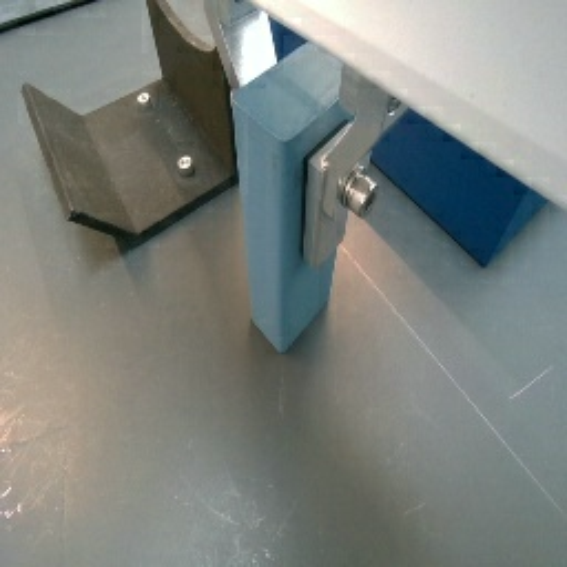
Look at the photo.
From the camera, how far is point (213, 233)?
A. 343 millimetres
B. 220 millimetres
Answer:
B
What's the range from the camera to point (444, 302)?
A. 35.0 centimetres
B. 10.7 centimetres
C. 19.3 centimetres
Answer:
C
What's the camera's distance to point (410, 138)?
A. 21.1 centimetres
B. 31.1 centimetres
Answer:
A
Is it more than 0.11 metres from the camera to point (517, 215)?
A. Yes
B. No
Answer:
A
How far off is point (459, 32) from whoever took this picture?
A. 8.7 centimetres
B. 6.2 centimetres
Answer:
B
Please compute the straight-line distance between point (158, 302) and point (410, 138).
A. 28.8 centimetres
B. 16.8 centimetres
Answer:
B
